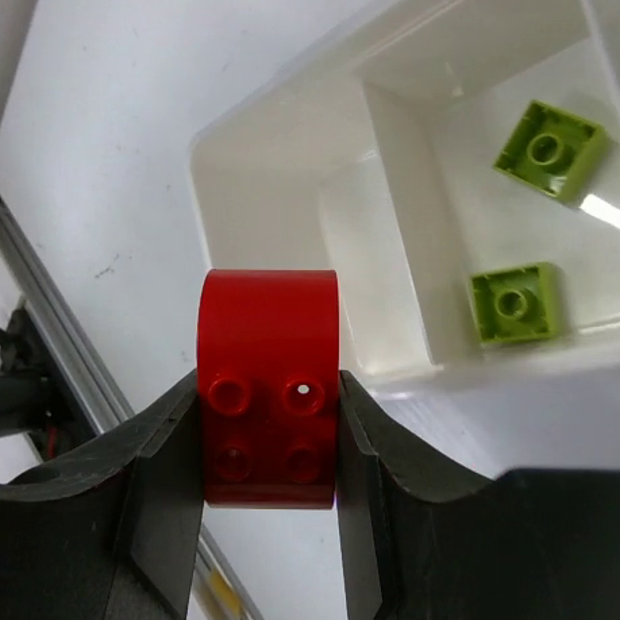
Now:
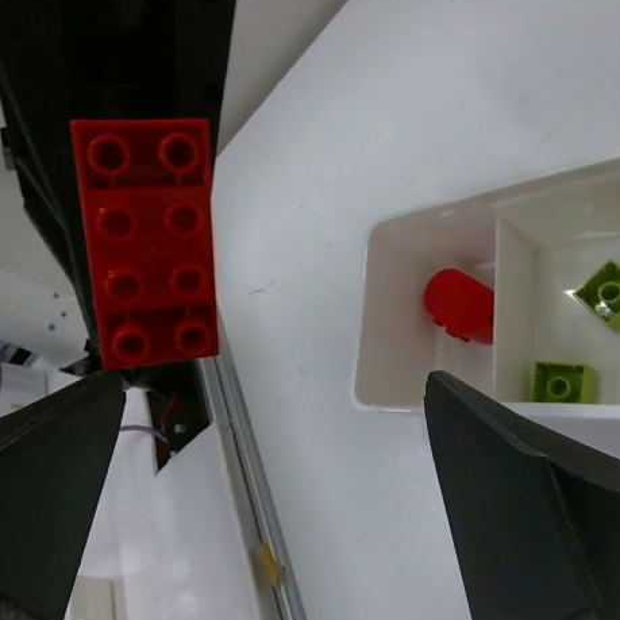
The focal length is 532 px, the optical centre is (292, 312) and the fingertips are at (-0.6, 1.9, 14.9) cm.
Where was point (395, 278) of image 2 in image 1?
[248, 215]
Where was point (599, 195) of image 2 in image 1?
[492, 4]
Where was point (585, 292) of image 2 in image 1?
[509, 159]
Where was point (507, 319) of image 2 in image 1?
[414, 226]
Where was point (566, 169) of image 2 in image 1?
out of view
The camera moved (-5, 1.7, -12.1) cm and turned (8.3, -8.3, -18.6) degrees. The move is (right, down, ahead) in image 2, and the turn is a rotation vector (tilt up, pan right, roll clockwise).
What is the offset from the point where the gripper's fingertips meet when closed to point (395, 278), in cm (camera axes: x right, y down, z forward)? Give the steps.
Match in image 1: (248, 215)
Lens distortion: small
With the camera's turn undone = (248, 215) rotated by (-8.3, 8.3, 18.6) degrees = (345, 295)
Parallax in x = 345 − 395 = -50 px
Pixels from centre = 345 − 292 = 53 px
Depth = (focal length × move right − pixels from centre × move ahead) ÷ parallax = (532 × (-5) − 53 × (-12.1)) ÷ (-50) = (-2660 − (-641.3)) ÷ (-50) = -2018.7 ÷ (-50) = 40.4 cm
Right of the camera = (x − centre x) × depth ÷ focal length = (395 − 292) × 40.4 ÷ 532 = 7.8 cm
Down from the camera = (y − centre y) × depth ÷ focal length = (278 − 312) × 40.4 ÷ 532 = -2.6 cm
Offset = (right, down, depth) − fingertips = (7.8, -2.6, 40.4) − (-0.6, 1.9, 14.9) = (8.4, -4.5, 25.5) cm
If I closed now, would that point be between the fingertips? no
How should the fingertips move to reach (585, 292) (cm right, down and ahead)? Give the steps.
Match in image 1: (509, 159)
Lens distortion: small
With the camera's turn undone = (509, 159) rotated by (-8.3, 8.3, 18.6) degrees = (626, 323)
Parallax in x = 626 − 585 = 41 px
Pixels from centre = 626 − 292 = 334 px
Depth = (focal length × move right − pixels from centre × move ahead) ÷ parallax = (532 × (-5) − 334 × (-12.1)) ÷ 41 = (-2660 − (-4041.4)) ÷ 41 = 1381.4 ÷ 41 = 33.7 cm
Right of the camera = (x − centre x) × depth ÷ focal length = (585 − 292) × 33.7 ÷ 532 = 18.6 cm
Down from the camera = (y − centre y) × depth ÷ focal length = (292 − 312) × 33.7 ÷ 532 = -1.3 cm
Offset = (right, down, depth) − fingertips = (18.6, -1.3, 33.7) − (-0.6, 1.9, 14.9) = (19.2, -3.2, 18.8) cm
If I closed now, would that point be between the fingertips? no
